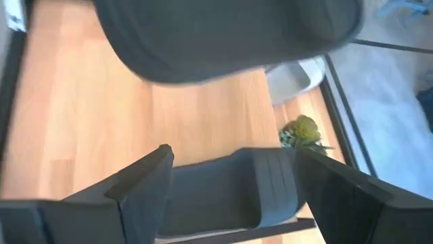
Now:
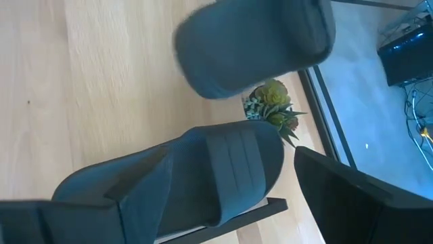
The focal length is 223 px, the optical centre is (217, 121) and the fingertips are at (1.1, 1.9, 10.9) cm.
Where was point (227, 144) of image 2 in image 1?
[268, 165]
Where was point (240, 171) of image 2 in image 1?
[277, 188]
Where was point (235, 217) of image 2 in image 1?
[270, 228]
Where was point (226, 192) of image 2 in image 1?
[266, 202]
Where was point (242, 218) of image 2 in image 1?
[276, 229]
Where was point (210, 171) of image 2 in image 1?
[253, 184]
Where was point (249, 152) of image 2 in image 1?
[284, 173]
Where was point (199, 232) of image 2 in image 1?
[239, 233]
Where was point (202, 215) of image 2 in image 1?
[246, 219]
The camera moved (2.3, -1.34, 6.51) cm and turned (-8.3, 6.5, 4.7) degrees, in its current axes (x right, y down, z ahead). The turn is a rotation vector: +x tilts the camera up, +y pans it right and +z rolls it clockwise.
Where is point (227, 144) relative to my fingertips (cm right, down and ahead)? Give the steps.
In image 1: (268, 165)
Lens distortion: small
Corrected for the turn = (268, 165) rotated by (8.3, -6.5, -4.7) degrees = (243, 128)
Parallax in x = 243 - 227 = 16 px
Pixels from centre = 243 - 217 = 26 px
Depth = (focal length * move right - pixels from centre * move ahead) / parallax = (223 * 2.3 - 26 * 6.51) / 16 = (512.9 - 169.26) / 16 = 343.64 / 16 = 21.5 cm
Right of the camera = (x - centre x) * depth / focal length = (227 - 217) * 21.5 / 223 = 1.0 cm
Down from the camera = (y - centre y) * depth / focal length = (144 - 121) * 21.5 / 223 = 2.2 cm
Offset = (right, down, depth) - fingertips = (1.0, 2.2, 21.5) - (1.1, 1.9, 10.9) = (-0.1, 0.3, 10.6) cm
Is that point where the fingertips would close? no
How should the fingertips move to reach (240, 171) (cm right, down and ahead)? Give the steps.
In image 1: (277, 188)
Lens distortion: small
Corrected for the turn = (277, 188) rotated by (8.3, -6.5, -4.7) degrees = (253, 149)
Parallax in y = 149 - 171 = -22 px
Pixels from centre = 149 - 121 = 28 px
Depth = (focal length * move down - pixels from centre * move ahead) / parallax = (223 * (-1.34) - 28 * 6.51) / (-22) = (-298.82 - 182.28) / (-22) = -481.1 / (-22) = 21.9 cm
Right of the camera = (x - centre x) * depth / focal length = (240 - 217) * 21.9 / 223 = 2.3 cm
Down from the camera = (y - centre y) * depth / focal length = (171 - 121) * 21.9 / 223 = 4.9 cm
Offset = (right, down, depth) - fingertips = (2.3, 4.9, 21.9) - (1.1, 1.9, 10.9) = (1.2, 3.0, 11.0) cm
Is that point where the fingertips would close? no
